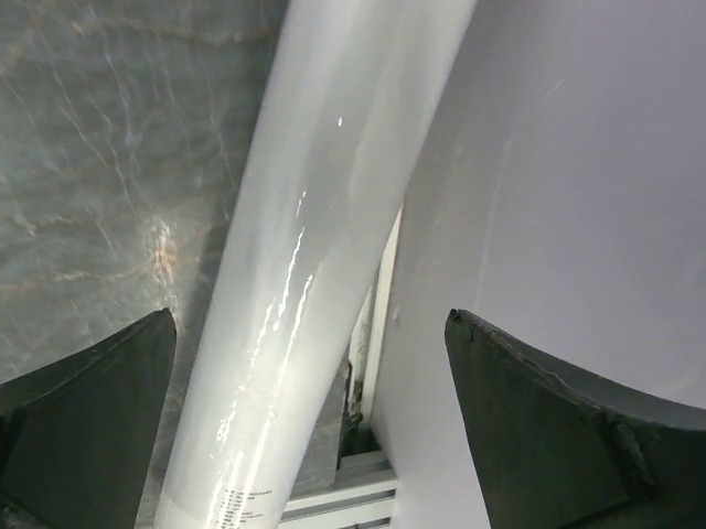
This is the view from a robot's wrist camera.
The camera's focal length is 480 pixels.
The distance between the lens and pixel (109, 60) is 17.9 cm.
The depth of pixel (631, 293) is 16.4 cm.
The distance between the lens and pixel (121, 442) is 10.4 cm.
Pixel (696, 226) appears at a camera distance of 14.3 cm.
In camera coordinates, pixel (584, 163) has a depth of 17.7 cm.
